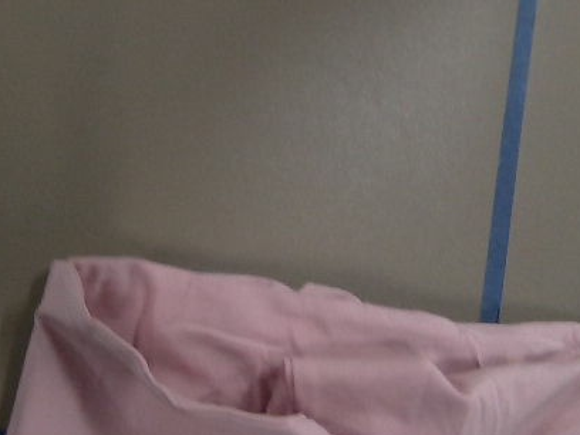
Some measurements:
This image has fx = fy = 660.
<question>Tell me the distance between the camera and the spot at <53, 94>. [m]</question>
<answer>0.252</answer>
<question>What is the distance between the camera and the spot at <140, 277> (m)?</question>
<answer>0.242</answer>
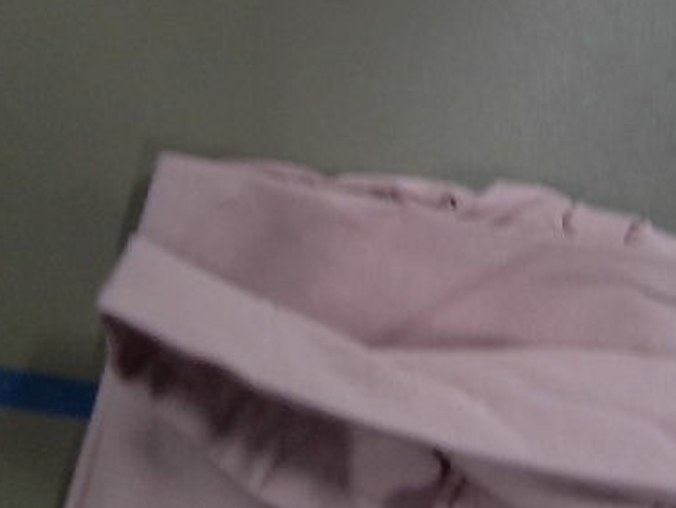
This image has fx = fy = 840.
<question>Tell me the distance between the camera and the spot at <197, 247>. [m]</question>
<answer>0.232</answer>
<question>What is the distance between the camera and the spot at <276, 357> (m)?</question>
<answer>0.219</answer>
